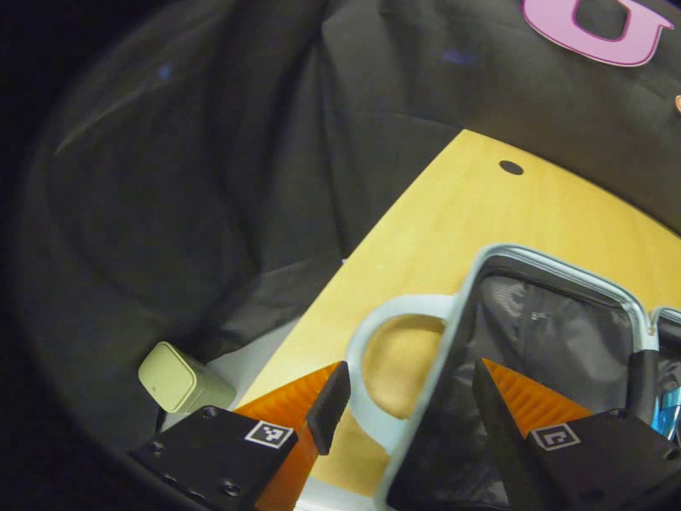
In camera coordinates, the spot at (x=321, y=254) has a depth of 88.8 cm.
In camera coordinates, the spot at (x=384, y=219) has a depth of 34.4 cm.
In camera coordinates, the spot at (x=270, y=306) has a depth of 85.5 cm.
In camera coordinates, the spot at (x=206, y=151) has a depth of 45.0 cm.
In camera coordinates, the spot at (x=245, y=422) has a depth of 7.4 cm.
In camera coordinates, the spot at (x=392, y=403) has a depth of 19.0 cm.
